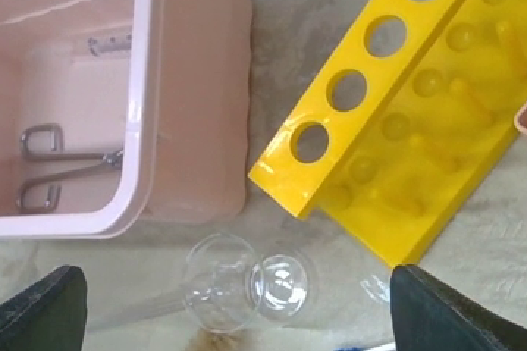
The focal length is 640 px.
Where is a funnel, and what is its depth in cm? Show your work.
Pixel: (242, 285)
Opposite edges: (199, 323), (200, 241)
Size in the image = √((200 - 199)² + (323 - 241)²) = 82 px
Actual size ≈ 5.8 cm
Distance = focal length · actual size / size in the image = 640 · 5.8 / 82 = 45.3 cm
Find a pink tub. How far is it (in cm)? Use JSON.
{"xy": [9, 2], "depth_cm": 51.3}
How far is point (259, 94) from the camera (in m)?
0.45
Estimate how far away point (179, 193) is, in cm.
35.7
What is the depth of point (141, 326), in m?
0.48
